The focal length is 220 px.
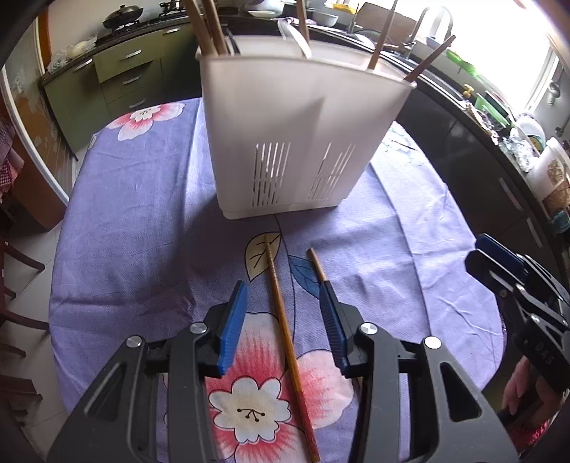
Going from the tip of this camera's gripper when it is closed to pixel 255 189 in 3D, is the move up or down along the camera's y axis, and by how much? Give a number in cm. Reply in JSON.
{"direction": "up", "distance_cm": 7.1}

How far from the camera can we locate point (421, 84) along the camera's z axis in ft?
1.590

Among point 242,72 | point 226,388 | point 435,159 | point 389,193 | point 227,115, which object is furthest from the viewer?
point 435,159

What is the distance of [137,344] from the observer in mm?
61

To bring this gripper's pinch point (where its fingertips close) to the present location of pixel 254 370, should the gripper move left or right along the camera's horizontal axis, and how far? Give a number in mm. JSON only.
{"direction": "left", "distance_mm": 22}

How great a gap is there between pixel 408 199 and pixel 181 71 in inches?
69.88

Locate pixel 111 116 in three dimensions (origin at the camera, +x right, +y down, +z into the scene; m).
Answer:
(-1.270, -0.867, 1.073)

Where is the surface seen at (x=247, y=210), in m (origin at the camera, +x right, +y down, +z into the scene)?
(-0.033, -0.022, 0.205)

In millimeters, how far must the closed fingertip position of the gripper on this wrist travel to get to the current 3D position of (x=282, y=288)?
60

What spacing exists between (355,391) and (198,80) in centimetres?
199.3

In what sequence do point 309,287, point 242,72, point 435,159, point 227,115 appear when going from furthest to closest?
point 435,159, point 309,287, point 227,115, point 242,72

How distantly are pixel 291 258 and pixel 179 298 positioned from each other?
0.358 ft

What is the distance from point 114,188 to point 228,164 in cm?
18.7

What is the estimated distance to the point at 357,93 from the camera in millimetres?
108

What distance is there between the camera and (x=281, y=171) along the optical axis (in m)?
0.165

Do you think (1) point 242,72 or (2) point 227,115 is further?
(2) point 227,115

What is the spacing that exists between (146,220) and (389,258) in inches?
10.43

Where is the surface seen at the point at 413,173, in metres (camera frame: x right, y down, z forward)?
(0.214, -0.098, 0.304)

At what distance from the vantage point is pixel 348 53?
12.7 cm

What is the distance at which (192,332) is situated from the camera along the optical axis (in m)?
0.074

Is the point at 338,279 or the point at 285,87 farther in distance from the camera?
the point at 338,279

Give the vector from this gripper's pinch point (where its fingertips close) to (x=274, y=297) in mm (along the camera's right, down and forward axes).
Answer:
(-7, 20, 53)

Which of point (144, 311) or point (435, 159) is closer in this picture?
point (144, 311)

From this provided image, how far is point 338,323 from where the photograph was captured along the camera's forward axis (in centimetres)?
8.4

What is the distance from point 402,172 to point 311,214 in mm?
188

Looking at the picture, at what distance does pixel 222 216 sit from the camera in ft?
0.704

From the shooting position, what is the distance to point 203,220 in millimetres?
209
